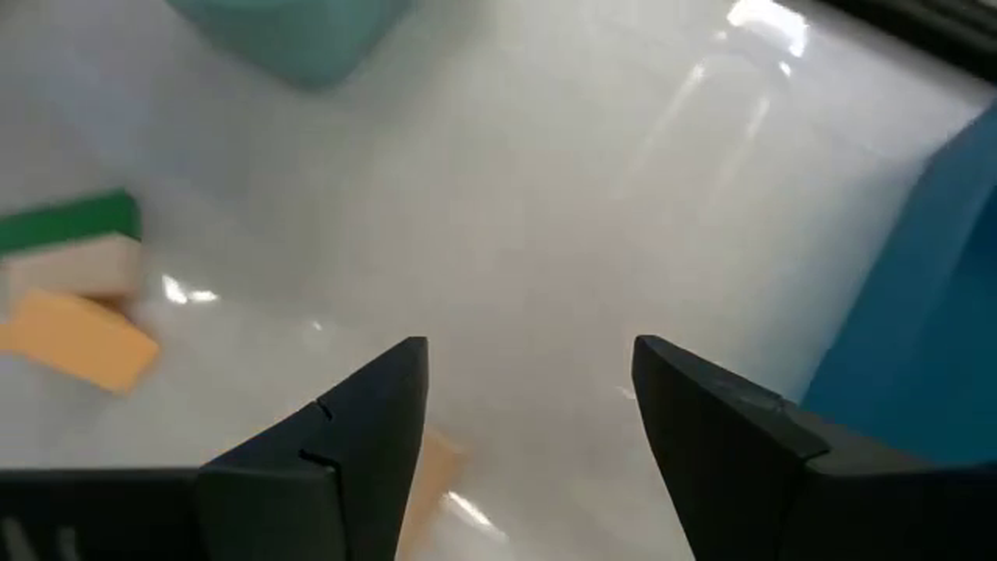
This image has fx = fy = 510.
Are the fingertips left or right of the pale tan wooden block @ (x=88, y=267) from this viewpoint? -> Right
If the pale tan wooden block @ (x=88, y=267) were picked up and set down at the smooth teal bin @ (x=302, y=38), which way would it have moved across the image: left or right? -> Right
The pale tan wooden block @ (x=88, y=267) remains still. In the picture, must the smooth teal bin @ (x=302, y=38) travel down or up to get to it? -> Down
